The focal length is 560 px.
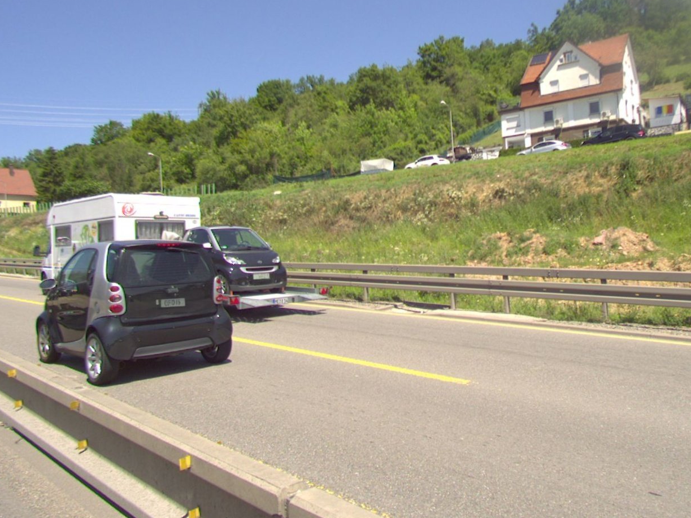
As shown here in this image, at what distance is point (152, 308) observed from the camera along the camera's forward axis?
5389 mm

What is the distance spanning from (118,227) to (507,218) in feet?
69.1

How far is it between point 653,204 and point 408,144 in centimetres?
4579

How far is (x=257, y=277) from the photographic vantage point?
603 centimetres

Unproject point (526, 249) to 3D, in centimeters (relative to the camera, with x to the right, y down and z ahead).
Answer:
(655, -34, 1982)

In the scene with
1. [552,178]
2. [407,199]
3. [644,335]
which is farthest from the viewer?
[407,199]

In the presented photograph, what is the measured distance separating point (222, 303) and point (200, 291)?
0.24 metres

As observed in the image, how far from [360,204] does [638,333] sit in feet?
105

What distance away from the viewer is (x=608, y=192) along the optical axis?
88.7ft

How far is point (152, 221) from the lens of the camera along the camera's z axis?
14096 mm

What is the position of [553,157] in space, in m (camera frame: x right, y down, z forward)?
(13.97, -6.61, 36.31)

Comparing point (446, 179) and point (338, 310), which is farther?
point (446, 179)

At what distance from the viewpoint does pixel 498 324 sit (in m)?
9.85

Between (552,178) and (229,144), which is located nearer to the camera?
(552,178)

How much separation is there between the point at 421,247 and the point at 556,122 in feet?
111

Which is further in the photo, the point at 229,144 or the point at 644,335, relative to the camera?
the point at 229,144

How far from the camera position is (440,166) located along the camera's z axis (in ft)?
143

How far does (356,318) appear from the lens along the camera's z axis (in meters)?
11.4

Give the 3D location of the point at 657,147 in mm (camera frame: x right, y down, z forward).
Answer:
(18617, -6436, 31620)

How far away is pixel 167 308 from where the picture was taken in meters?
5.48

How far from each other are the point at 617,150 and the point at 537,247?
18.2m

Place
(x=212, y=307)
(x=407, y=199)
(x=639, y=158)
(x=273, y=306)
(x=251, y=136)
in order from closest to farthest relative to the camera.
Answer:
(x=212, y=307) < (x=273, y=306) < (x=639, y=158) < (x=407, y=199) < (x=251, y=136)

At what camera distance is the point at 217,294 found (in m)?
5.74
